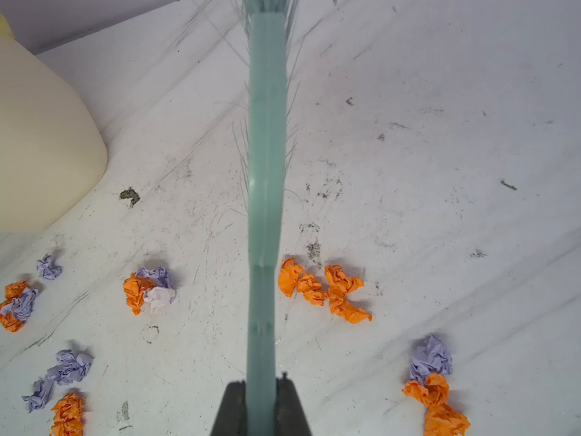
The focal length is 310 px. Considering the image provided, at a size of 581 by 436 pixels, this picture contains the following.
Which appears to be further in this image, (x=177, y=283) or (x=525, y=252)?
(x=177, y=283)

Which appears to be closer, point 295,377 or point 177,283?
point 295,377

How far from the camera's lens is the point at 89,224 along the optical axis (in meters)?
0.404

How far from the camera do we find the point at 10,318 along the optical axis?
374mm

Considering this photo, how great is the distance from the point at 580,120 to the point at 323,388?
34.9 cm

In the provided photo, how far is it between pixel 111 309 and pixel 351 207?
31.5 cm

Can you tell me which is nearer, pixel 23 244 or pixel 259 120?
pixel 259 120

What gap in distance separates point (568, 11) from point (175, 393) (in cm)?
56.7

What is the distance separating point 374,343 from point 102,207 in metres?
0.374

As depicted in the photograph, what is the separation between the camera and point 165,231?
0.383 meters

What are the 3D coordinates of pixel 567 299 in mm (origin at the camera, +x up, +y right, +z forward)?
(-67, 242, 307)

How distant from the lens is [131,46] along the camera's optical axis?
0.451 m

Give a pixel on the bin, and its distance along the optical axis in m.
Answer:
(9, 140), 0.283 m

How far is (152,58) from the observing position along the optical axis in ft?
1.446

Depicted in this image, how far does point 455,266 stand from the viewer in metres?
0.326

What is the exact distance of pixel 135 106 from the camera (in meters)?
0.429

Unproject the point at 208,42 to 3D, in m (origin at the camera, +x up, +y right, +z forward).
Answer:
(0.230, -0.117, 0.429)

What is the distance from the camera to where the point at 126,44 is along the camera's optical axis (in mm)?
454
